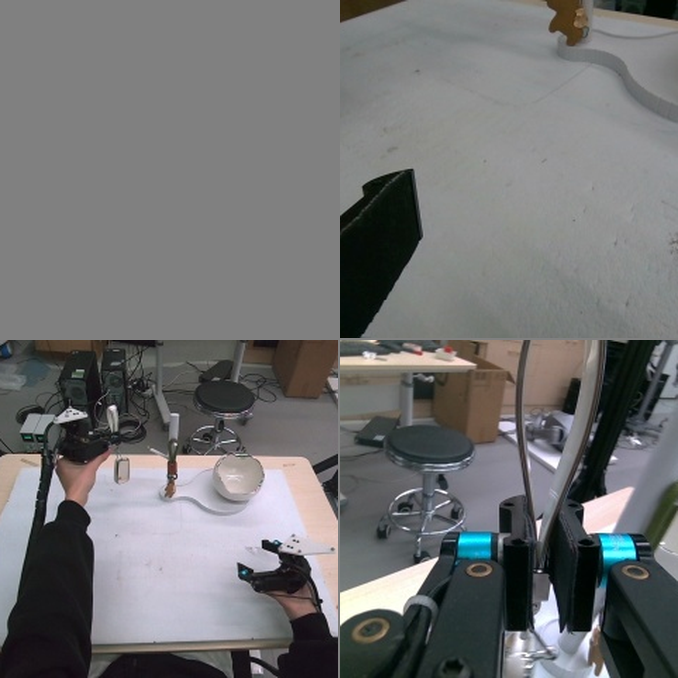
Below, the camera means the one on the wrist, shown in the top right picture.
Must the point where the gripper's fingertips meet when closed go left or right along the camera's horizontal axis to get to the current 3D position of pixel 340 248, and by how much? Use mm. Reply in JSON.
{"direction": "left", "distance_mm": 49}

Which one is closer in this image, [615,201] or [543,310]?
[543,310]

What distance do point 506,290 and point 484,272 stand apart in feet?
0.054

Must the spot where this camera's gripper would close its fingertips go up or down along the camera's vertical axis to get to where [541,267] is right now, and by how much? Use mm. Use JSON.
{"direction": "down", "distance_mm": 46}

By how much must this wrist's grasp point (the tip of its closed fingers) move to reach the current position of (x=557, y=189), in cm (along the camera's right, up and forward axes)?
(1.6, -0.7, 8.8)

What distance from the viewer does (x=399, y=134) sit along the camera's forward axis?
0.895 feet

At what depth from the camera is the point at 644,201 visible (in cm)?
18.2

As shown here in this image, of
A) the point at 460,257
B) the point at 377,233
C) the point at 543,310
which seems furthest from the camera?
the point at 460,257

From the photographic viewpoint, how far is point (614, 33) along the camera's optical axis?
0.370 m

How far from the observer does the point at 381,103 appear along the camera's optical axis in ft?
1.051

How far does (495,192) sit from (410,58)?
0.273 meters

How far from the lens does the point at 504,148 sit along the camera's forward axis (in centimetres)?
23.8

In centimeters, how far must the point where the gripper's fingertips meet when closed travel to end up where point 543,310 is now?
7.1

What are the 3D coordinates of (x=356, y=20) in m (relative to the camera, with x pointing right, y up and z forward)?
(-0.272, 0.266, 0.564)

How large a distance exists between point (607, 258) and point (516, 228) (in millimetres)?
54

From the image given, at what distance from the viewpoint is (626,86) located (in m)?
0.276

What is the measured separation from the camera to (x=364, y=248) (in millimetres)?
69

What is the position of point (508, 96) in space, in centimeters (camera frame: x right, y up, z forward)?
(0.0, 7.0, 29.5)

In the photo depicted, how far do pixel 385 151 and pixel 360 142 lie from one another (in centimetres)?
3.2

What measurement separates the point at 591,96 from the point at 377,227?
0.241 metres

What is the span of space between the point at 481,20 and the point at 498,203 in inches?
14.65

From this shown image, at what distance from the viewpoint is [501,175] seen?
0.217 meters

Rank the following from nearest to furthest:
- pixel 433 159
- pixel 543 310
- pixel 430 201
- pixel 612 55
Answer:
pixel 543 310 < pixel 430 201 < pixel 433 159 < pixel 612 55

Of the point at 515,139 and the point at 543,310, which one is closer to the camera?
the point at 543,310

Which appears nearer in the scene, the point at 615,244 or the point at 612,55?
the point at 615,244

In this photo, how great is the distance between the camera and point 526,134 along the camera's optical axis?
0.247 meters

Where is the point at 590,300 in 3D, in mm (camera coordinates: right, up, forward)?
(39, -64, 146)
